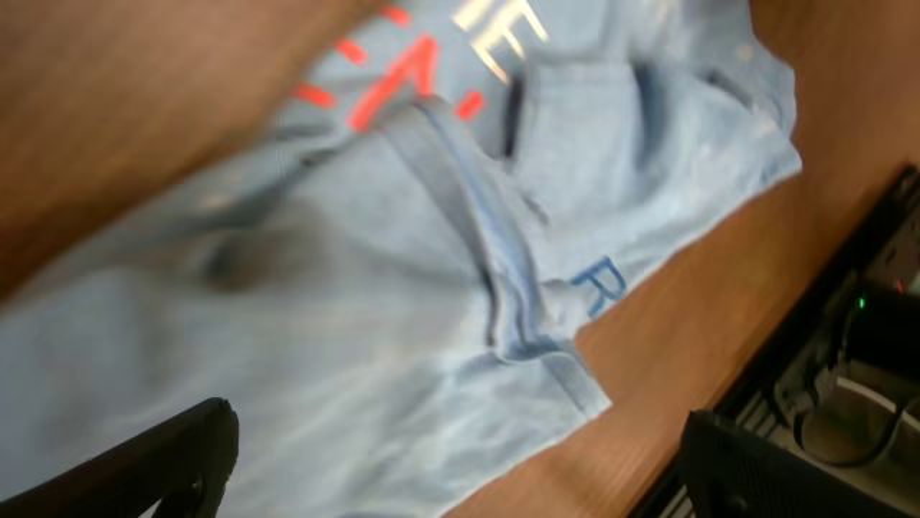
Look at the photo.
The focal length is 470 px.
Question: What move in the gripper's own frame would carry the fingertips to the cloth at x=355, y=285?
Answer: left by 4.3 cm / down by 2.2 cm / forward by 9.8 cm

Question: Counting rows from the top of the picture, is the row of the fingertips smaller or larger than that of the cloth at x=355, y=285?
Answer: larger

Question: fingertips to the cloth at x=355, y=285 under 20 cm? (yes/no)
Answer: yes

